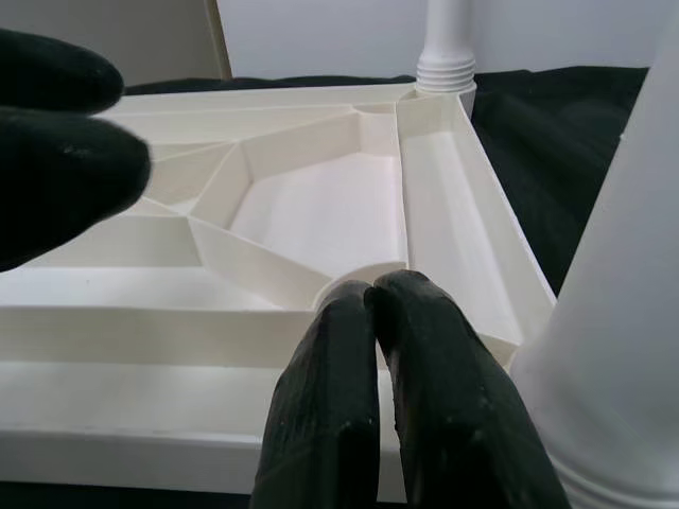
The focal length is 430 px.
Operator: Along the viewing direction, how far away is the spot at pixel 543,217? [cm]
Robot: 22.4
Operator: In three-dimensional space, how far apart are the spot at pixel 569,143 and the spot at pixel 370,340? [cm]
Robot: 27.8
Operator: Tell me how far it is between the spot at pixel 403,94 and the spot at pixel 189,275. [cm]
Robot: 21.2
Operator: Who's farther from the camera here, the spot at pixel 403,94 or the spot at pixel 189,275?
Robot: spot at pixel 403,94
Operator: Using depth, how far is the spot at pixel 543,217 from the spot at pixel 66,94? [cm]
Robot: 21.7
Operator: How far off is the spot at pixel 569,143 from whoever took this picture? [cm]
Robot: 28.6
